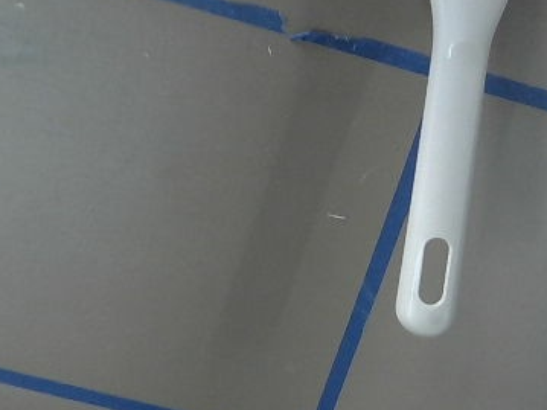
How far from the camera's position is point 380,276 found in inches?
15.19

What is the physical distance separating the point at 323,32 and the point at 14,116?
16.3 cm

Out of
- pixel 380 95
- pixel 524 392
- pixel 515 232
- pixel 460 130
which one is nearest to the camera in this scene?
pixel 460 130

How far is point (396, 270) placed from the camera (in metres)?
0.38

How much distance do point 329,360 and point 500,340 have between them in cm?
9.8

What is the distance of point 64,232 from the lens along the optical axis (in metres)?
0.39

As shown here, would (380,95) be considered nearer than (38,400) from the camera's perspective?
Yes

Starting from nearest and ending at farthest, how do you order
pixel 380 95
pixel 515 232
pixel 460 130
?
pixel 460 130, pixel 380 95, pixel 515 232

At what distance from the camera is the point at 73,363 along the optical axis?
1.378 feet

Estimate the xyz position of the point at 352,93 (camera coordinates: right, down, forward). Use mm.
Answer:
(40, -56, 349)

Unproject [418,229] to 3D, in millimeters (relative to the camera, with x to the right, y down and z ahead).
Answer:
(60, 10, 288)

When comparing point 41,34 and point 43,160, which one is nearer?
point 41,34

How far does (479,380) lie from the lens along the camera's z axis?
0.41 m

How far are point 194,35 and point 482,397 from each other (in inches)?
10.31

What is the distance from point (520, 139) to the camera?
351mm

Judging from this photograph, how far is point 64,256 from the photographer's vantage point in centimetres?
39.5

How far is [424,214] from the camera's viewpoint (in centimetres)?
28.6

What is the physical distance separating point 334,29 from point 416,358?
19.3 centimetres

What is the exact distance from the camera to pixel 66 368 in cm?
42.2

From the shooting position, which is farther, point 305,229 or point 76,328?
point 76,328

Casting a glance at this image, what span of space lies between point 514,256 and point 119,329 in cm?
22.4

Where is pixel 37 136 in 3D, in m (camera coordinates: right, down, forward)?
(-0.121, -0.035, 0.370)

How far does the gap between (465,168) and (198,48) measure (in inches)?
5.72
